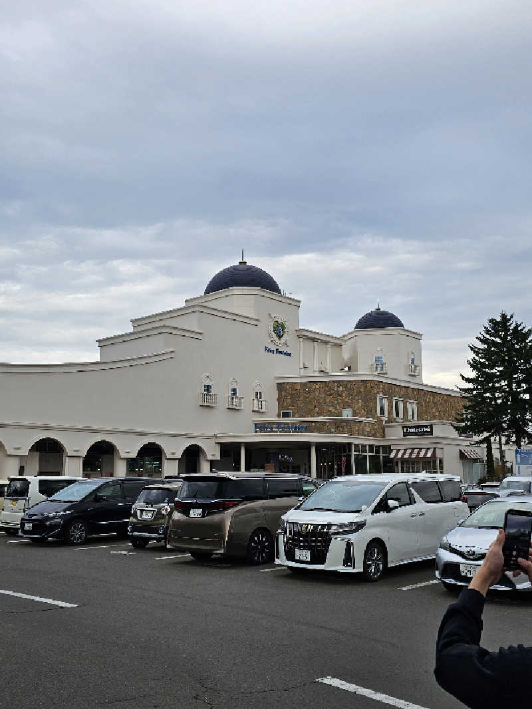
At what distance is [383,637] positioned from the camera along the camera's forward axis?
8117 mm

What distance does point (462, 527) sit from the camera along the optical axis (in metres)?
12.2

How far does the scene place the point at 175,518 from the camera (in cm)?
1520

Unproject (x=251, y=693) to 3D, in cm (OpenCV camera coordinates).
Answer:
(-12, 283, 603)

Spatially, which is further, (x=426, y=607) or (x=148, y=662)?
(x=426, y=607)

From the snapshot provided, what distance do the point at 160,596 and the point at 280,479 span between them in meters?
6.10

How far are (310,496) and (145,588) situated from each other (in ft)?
12.7

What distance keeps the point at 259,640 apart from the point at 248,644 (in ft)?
0.72

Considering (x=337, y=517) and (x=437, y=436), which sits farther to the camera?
(x=437, y=436)

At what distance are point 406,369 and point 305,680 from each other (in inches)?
2221

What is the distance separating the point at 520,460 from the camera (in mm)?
32125

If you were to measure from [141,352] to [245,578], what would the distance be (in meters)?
34.2

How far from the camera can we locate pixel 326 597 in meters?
10.9

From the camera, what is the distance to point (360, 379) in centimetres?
4941

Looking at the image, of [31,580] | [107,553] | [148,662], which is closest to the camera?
[148,662]

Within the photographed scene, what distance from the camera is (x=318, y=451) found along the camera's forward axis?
48.2 meters

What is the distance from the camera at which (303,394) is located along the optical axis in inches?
1999

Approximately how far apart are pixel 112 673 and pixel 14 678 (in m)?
0.85

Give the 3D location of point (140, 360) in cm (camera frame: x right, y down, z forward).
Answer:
(-712, 36, 4106)

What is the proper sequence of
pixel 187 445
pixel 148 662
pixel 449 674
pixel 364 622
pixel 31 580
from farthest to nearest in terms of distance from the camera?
pixel 187 445
pixel 31 580
pixel 364 622
pixel 148 662
pixel 449 674

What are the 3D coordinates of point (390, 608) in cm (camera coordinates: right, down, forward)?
(174, 353, 1005)

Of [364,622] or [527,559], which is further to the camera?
[364,622]

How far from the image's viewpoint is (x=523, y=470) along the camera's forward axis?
32.1 metres
